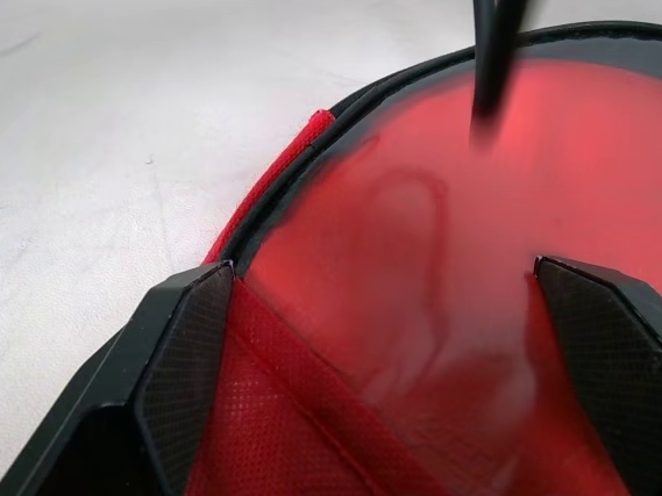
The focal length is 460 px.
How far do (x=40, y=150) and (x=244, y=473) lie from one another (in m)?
0.127

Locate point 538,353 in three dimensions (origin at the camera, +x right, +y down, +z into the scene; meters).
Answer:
(0.042, 0.022, 0.093)

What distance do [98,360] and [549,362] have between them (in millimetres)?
82

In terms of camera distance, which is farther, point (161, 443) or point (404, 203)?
point (404, 203)

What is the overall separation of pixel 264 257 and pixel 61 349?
0.056m

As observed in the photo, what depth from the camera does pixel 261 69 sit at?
167mm

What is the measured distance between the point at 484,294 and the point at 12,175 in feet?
0.473

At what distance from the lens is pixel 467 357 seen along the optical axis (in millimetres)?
92

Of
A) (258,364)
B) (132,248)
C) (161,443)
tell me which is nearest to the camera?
(161,443)

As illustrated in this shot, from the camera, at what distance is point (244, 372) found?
3.58 inches

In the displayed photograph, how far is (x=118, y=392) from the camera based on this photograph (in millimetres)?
59

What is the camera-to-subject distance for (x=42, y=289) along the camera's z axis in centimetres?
12.1

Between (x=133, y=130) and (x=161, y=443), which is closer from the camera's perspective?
(x=161, y=443)

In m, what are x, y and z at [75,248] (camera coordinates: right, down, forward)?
(-0.071, 0.000, 0.128)

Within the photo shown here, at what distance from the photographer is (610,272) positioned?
0.080 metres

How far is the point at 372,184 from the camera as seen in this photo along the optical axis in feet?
0.364

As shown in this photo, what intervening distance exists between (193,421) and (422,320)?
4.8 cm

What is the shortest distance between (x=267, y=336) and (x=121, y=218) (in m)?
0.068

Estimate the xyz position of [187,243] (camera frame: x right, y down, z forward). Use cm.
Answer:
(-4.0, -0.1, 12.9)

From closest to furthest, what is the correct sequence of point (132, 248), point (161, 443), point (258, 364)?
point (161, 443), point (258, 364), point (132, 248)

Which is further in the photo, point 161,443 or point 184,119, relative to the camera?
point 184,119

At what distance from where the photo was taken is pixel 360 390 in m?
0.088

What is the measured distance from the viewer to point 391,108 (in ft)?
0.392
